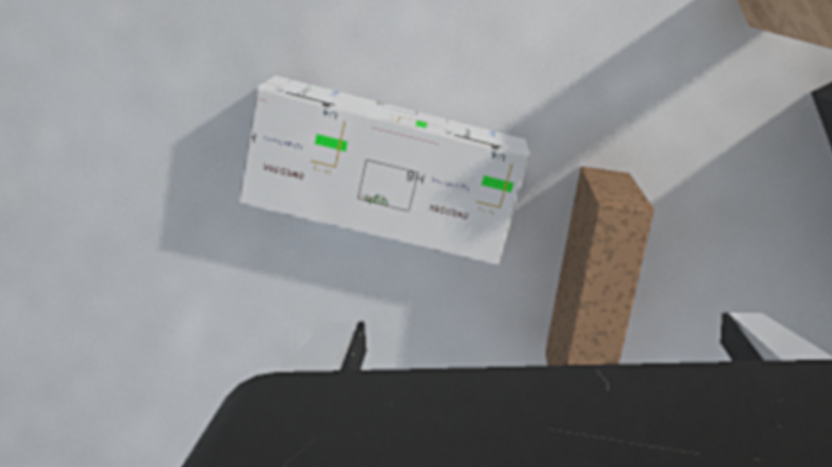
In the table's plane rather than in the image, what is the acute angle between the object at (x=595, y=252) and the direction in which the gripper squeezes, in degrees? approximately 80 degrees
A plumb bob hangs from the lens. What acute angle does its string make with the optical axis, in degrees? approximately 20 degrees
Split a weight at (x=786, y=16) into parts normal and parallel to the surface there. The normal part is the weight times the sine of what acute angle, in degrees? approximately 0 degrees
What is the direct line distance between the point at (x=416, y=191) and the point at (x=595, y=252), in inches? approximately 2.4 in
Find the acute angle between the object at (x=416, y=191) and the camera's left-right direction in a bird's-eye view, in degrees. approximately 13 degrees
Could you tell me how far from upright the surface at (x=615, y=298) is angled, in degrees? approximately 90 degrees
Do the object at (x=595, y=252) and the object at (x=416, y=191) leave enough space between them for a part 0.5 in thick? yes
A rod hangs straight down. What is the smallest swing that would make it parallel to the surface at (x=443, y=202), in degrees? approximately 90 degrees
